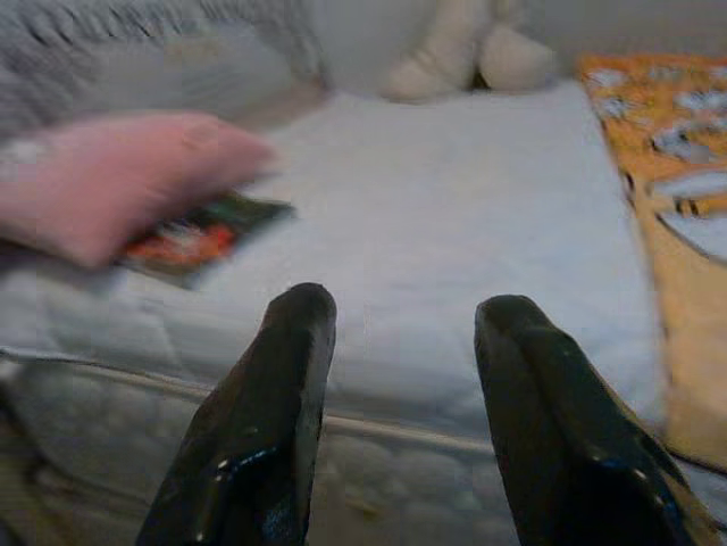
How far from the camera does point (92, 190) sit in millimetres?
548

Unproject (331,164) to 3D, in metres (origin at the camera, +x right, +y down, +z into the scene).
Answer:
(-0.068, -0.200, 0.832)

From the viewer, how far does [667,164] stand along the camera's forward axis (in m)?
0.621

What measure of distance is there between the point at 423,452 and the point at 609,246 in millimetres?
284

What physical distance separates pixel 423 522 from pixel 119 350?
0.365 metres

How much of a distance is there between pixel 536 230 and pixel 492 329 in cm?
47.3

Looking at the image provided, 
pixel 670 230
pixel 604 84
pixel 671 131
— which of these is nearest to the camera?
pixel 670 230

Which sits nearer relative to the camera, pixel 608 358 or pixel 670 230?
pixel 608 358

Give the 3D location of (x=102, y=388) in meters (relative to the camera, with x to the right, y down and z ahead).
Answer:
(-0.304, 0.129, 0.526)

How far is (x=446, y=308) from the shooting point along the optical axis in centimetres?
43.0

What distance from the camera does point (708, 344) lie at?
0.355 meters

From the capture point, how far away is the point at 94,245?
1.721 feet

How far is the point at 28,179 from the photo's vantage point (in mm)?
546

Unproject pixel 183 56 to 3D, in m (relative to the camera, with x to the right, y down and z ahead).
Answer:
(-0.394, -0.465, 0.974)

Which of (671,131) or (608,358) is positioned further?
(671,131)

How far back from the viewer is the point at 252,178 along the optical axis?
2.616 feet

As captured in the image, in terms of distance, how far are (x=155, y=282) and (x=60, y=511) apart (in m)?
0.475

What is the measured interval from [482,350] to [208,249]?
511mm

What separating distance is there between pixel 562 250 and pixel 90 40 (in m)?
0.838

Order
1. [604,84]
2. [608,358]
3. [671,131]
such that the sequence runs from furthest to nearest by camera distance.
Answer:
[604,84], [671,131], [608,358]

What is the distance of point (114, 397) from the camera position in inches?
20.67

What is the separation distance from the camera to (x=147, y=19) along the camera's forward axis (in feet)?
2.950

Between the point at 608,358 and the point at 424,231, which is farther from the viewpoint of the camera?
the point at 424,231
